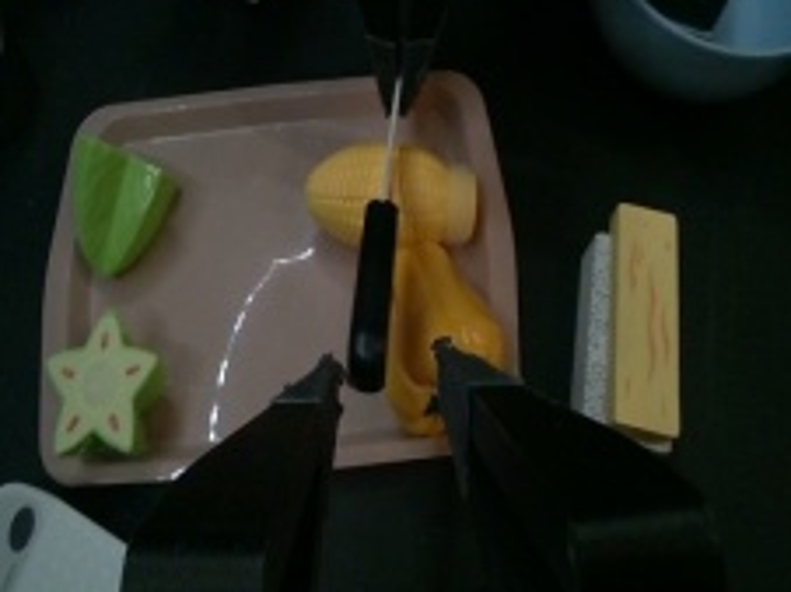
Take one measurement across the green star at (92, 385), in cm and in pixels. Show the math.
Real span ≈ 4.3 cm
Opposite edges: (54, 385), (162, 385)
Apparent span = 162 - 54 = 108 px
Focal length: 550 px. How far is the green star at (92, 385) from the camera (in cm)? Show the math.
Distance = focal length · real span / apparent span = 550 · 4.3 / 108 = 21.9 cm
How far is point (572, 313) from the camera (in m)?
0.26
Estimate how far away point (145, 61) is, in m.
0.31
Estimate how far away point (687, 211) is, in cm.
27.2
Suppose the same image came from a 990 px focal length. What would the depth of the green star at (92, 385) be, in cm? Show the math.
Distance = focal length · real span / apparent span = 990 · 4.3 / 108 = 39.4 cm
